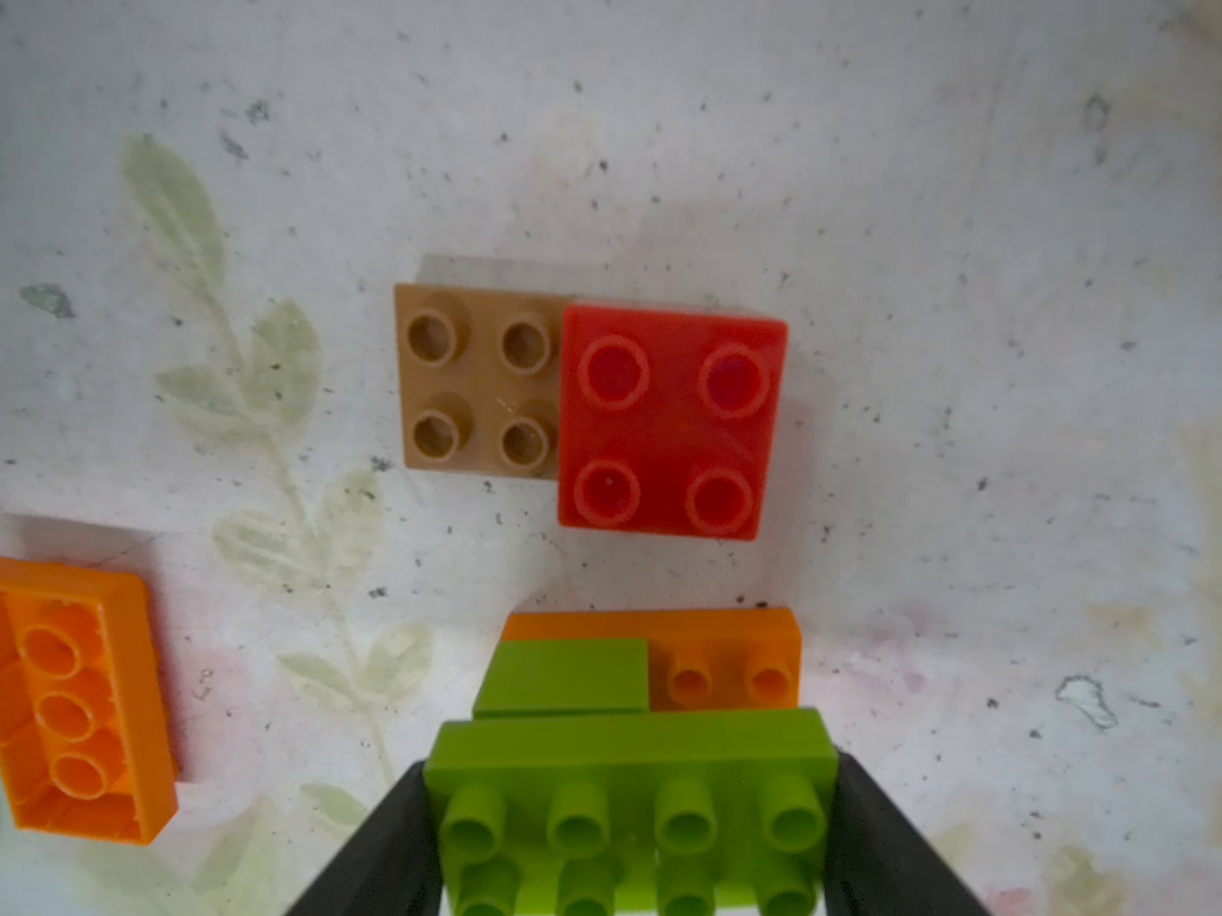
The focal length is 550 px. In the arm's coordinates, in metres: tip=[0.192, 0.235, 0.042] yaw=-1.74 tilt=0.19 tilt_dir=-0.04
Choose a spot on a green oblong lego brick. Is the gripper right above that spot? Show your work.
Green oblong lego brick: pixel (634, 833)
Where the gripper would land: (628, 788)
Gap right in the picture ~ 0.001 m
Gap up in the picture ~ 0.001 m
Picture right, in the arm's axes = (cos(yaw), sin(yaw)) = (cos(-1.74), sin(-1.74)) = (-0.168, -0.986)
Picture up, in the arm's axes = (-sin(yaw), cos(yaw)) = (0.986, -0.168)
Move = gap right * picture right + gap up * picture up = 0.001 * (-0.168, -0.986) + 0.001 * (0.986, -0.168) = (0.001, -0.001) m
Goal = tip + move = (0.192, 0.235) + (0.001, -0.001) = (0.193, 0.234) m
Length of the move = sqrt(0.001**2 + (-0.001)**2) = 0.001 m
Lined up (within 0.02 m)? 0.001 < 0.02, so yes
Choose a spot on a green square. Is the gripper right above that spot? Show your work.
Green square: pixel (563, 678)
Where the gripper would land: (628, 788)
Gap right in the picture ~ -0.012 m
Gap up in the picture ~ 0.013 m
Picture right, in the arm's axes = (cos(yaw), sin(yaw)) = (cos(-1.74), sin(-1.74)) = (-0.168, -0.986)
Picture up, in the arm's axes = (-sin(yaw), cos(yaw)) = (0.986, -0.168)
Move = gap right * picture right + gap up * picture up = -0.012 * (-0.168, -0.986) + 0.013 * (0.986, -0.168) = (0.015, 0.010) m
Goal = tip + move = (0.192, 0.235) + (0.015, 0.010) = (0.207, 0.245) m
Length of the move = sqrt(0.015**2 + 0.010**2) = 0.018 m
Lined up (within 0.02 m)? 0.018 < 0.02, so yes
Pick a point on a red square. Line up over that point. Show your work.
Red square: pixel (670, 423)
Where the gripper would land: (628, 788)
Gap right in the picture ~ 0.005 m
Gap up in the picture ~ 0.061 m
Picture right, in the arm's axes = (cos(yaw), sin(yaw)) = (cos(-1.74), sin(-1.74)) = (-0.168, -0.986)
Picture up, in the arm's axes = (-sin(yaw), cos(yaw)) = (0.986, -0.168)
Move = gap right * picture right + gap up * picture up = 0.005 * (-0.168, -0.986) + 0.061 * (0.986, -0.168) = (0.059, -0.015) m
Goal = tip + move = (0.192, 0.235) + (0.059, -0.015) = (0.251, 0.220) m
Length of the move = sqrt(0.059**2 + (-0.015)**2) = 0.061 m
Lined up before the move (within 0.02 m)? 0.061 >= 0.02, so no
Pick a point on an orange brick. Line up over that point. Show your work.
Orange brick: pixel (729, 654)
Where the gripper would land: (628, 788)
Gap right in the picture ~ 0.020 m
Gap up in the picture ~ 0.012 m
Picture right, in the arm's axes = (cos(yaw), sin(yaw)) = (cos(-1.74), sin(-1.74)) = (-0.168, -0.986)
Picture up, in the arm's axes = (-sin(yaw), cos(yaw)) = (0.986, -0.168)
Move = gap right * picture right + gap up * picture up = 0.020 * (-0.168, -0.986) + 0.012 * (0.986, -0.168) = (0.008, -0.022) m
Goal = tip + move = (0.192, 0.235) + (0.008, -0.022) = (0.200, 0.213) m
Length of the move = sqrt(0.008**2 + (-0.022)**2) = 0.023 m
Lined up before the move (within 0.02 m)? 0.023 >= 0.02, so no
